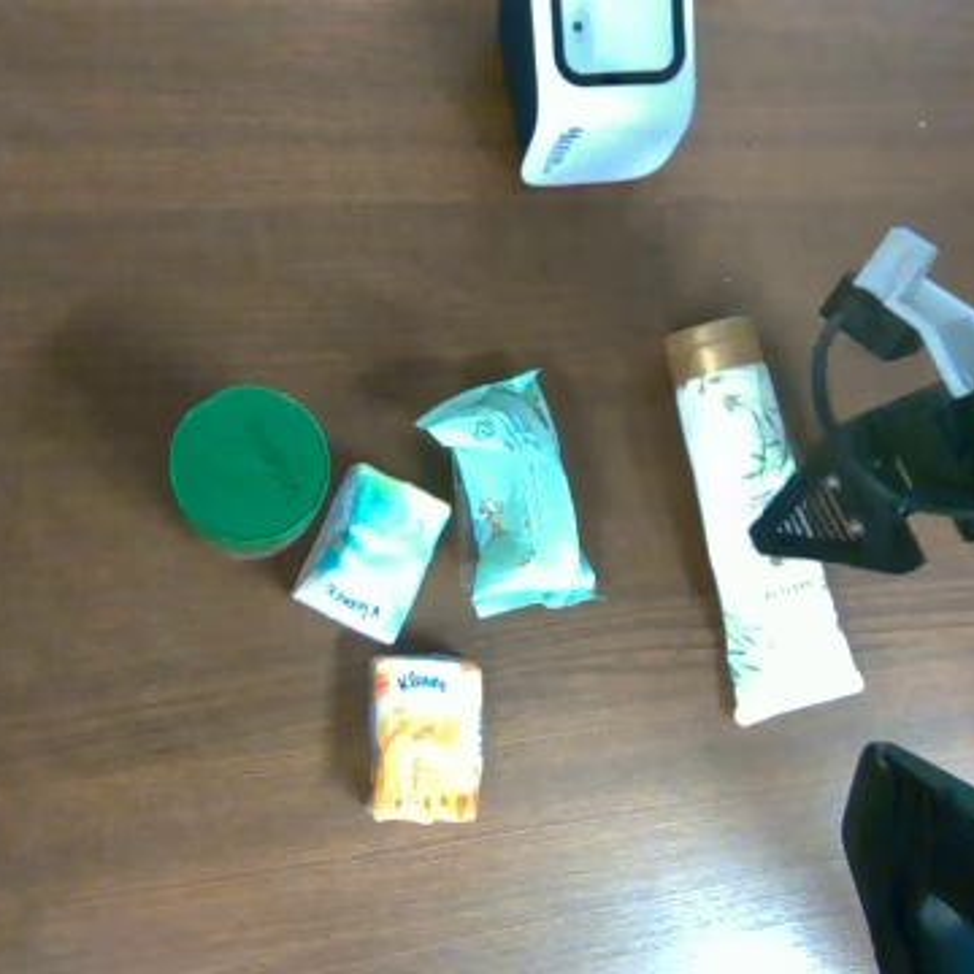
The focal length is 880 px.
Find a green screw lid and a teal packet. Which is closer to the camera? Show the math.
Green screw lid: pixel (250, 461), depth ~ 36.2 cm
Teal packet: pixel (491, 423), depth ~ 41.9 cm
Comparison: 36.2 < 41.9
Answer: green screw lid
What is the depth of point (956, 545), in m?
0.519
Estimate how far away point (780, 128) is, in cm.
54.2
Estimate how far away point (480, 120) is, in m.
0.501
